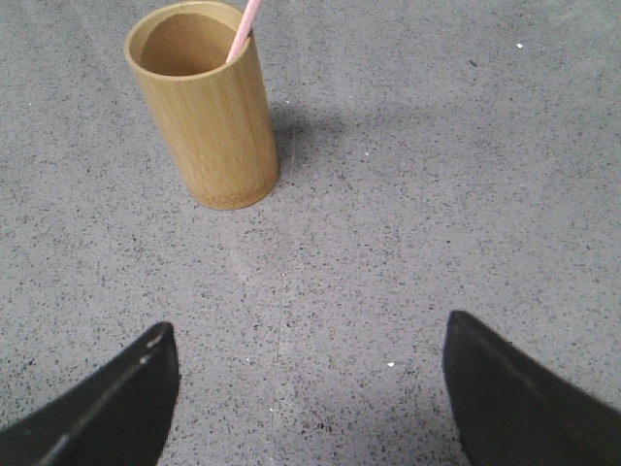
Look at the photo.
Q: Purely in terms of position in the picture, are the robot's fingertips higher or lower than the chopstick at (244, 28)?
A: lower
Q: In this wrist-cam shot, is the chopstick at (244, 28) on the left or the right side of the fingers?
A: left
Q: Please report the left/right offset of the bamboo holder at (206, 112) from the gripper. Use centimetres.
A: left: 6.7 cm
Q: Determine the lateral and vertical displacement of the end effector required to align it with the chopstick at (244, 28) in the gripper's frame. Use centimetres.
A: left: 4.2 cm, up: 7.8 cm
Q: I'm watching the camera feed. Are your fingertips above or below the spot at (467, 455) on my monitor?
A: above
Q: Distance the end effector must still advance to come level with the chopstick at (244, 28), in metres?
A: 0.208 m
